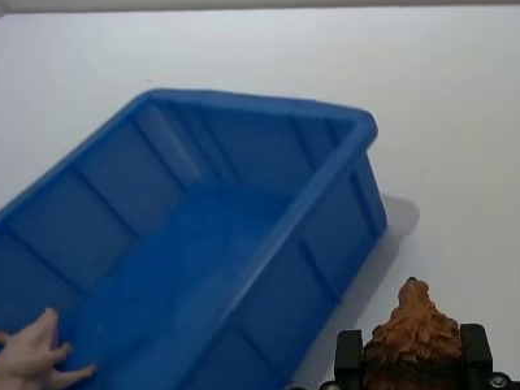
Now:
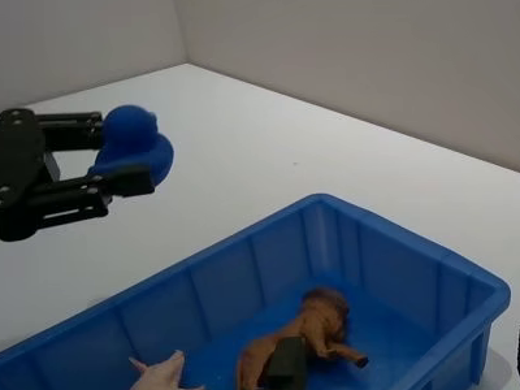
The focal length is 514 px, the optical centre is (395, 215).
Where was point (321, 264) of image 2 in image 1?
[188, 172]
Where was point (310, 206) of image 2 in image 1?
[139, 109]
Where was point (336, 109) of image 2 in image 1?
[183, 9]
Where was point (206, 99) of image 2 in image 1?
[35, 46]
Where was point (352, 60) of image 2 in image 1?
out of view
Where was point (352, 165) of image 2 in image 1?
[211, 61]
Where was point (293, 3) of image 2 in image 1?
out of view
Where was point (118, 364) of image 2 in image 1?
out of view
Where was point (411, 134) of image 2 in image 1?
[270, 8]
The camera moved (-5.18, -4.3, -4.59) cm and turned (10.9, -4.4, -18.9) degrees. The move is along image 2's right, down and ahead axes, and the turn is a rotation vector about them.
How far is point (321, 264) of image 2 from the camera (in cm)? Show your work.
Match in image 1: (188, 172)
Lens distortion: small
Corrected for the turn = (188, 172) rotated by (-10.9, 4.4, 18.9) degrees = (242, 212)
Shift in x = 242 - 321 = -79 px
Pixels from centre = 242 - 395 = -153 px
Depth = (focal length * move right - pixels from centre * move ahead) / shift = (514 * (-5.18) - (-153) * (-4.59)) / (-79) = (-2662.52 - 702.27) / (-79) = -3364.79 / (-79) = 42.6 cm
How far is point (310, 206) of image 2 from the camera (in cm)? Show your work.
Match in image 1: (139, 109)
Lens distortion: small
Corrected for the turn = (139, 109) rotated by (-10.9, 4.4, 18.9) degrees = (223, 143)
Shift in x = 223 - 310 = -87 px
Pixels from centre = 223 - 395 = -172 px
Depth = (focal length * move right - pixels from centre * move ahead) / shift = (514 * (-5.18) - (-172) * (-4.59)) / (-87) = (-2662.52 - 789.48) / (-87) = -3452 / (-87) = 39.7 cm
